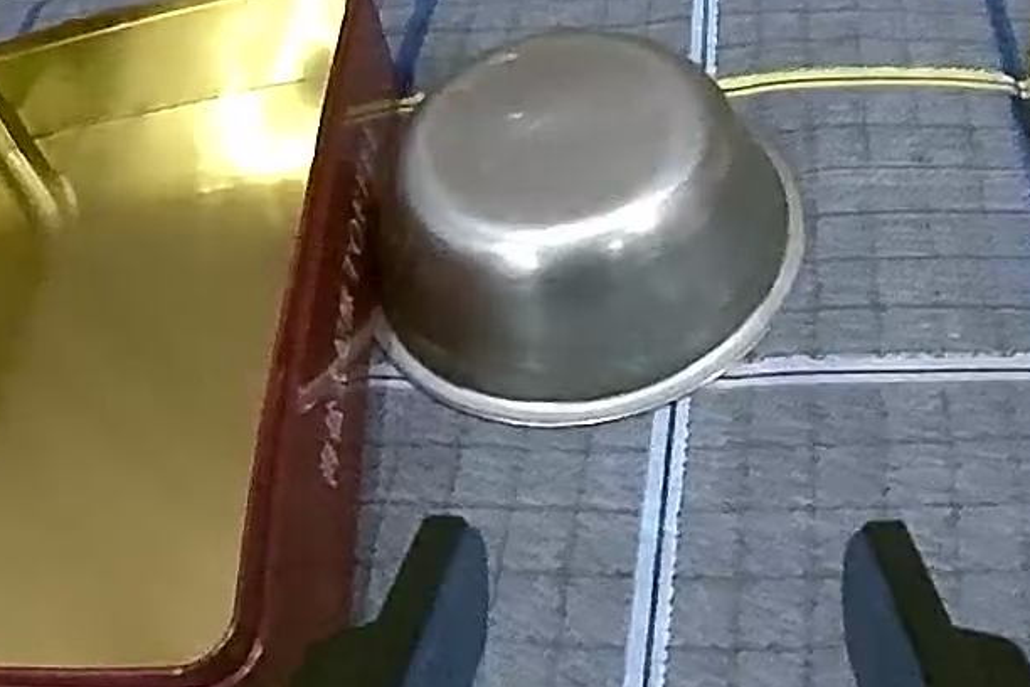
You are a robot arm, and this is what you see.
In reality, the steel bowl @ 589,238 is 0.11 m wide.
